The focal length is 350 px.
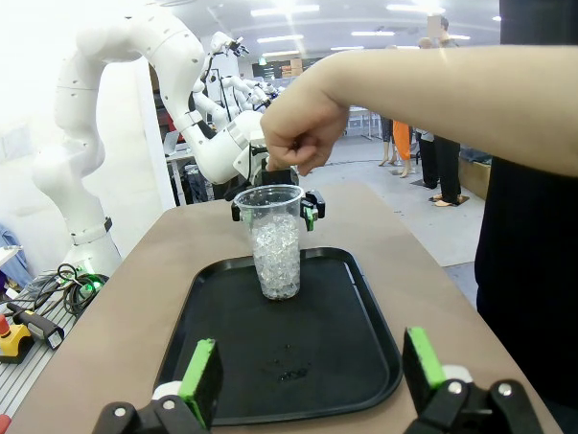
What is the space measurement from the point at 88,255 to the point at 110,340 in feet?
1.527

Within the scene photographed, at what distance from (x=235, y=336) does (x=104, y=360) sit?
177 millimetres

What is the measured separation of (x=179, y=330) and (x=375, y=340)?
0.240 m

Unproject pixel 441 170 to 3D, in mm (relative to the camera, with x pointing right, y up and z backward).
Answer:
(1524, 479, -3259)

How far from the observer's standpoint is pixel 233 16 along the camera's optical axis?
15.328 ft

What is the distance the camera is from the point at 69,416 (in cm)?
28.5

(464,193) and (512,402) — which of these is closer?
(512,402)

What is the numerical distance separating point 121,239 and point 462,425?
2197 mm

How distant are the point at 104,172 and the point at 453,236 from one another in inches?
100.59

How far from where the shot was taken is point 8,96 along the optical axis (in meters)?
1.630

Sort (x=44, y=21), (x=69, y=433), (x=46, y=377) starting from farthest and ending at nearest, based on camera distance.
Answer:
(x=44, y=21)
(x=46, y=377)
(x=69, y=433)

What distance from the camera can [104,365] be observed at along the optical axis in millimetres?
368

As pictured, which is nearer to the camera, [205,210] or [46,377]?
[46,377]

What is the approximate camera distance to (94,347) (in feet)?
1.334

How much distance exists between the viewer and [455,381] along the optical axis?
9.3 centimetres

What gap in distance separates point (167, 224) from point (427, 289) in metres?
0.676

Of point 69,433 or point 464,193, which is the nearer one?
point 69,433

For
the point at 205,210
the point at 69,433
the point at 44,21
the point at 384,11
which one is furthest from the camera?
the point at 384,11

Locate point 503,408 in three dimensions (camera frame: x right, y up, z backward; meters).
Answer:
(0.062, -0.054, -0.076)

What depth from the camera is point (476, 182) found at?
3387 mm

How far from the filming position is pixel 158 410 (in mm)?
88

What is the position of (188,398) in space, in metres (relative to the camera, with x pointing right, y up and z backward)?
(-0.032, -0.058, -0.099)

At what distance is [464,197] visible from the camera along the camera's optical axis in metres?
3.299
